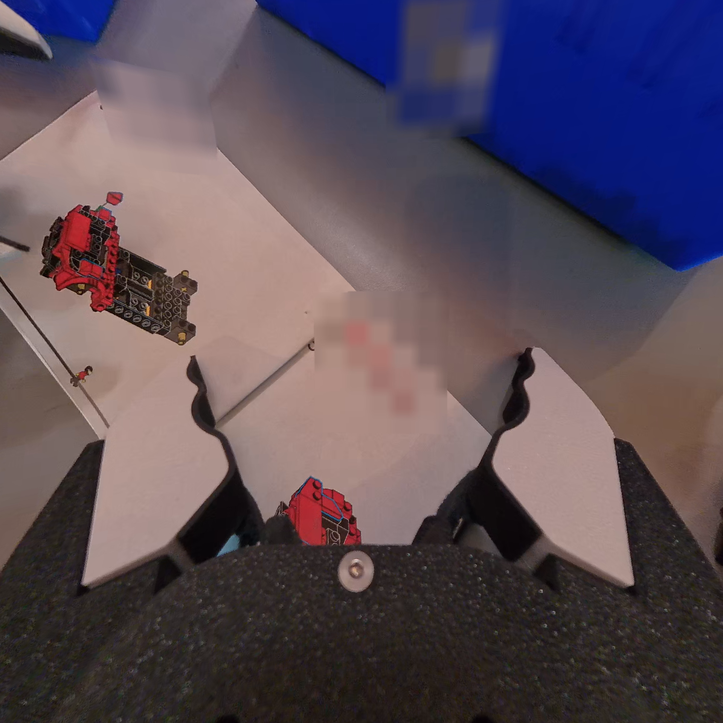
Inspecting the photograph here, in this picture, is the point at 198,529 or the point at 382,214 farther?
the point at 382,214

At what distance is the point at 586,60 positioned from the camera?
94mm

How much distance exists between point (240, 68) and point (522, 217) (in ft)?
0.568

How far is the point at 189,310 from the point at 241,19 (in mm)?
176

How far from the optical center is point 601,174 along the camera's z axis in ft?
0.389

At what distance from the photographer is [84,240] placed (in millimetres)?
151

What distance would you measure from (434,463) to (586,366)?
0.079m

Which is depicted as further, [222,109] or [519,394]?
[222,109]

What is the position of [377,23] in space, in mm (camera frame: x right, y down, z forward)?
(7, -148, 133)

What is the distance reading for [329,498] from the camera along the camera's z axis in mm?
125

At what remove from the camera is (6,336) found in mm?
144

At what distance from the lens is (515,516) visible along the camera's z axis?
0.062 m

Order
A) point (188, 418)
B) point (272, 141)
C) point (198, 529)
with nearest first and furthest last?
point (198, 529) < point (188, 418) < point (272, 141)

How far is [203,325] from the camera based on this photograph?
0.141 meters

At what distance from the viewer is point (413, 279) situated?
0.142m

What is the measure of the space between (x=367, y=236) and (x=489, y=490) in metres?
0.123

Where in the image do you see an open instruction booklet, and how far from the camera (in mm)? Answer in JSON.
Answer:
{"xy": [242, 242], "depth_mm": 149}

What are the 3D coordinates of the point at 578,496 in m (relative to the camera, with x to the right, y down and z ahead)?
(0.046, 0.029, 0.065)
